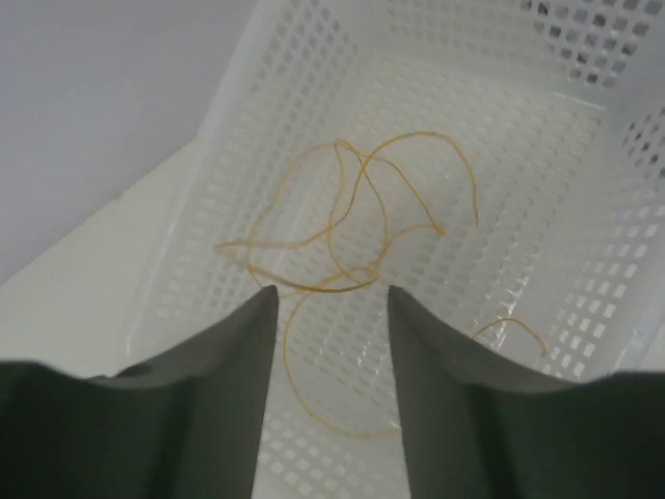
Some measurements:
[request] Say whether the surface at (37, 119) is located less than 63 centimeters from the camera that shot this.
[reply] yes
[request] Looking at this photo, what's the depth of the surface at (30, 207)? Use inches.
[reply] That's 15.6 inches.
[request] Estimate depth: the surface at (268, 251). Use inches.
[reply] 13.7 inches from the camera.
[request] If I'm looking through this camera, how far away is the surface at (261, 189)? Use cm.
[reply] The depth is 31.7 centimeters.
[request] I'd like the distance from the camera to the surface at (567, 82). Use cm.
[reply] Around 28.4 centimeters.
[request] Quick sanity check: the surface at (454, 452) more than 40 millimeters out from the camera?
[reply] yes
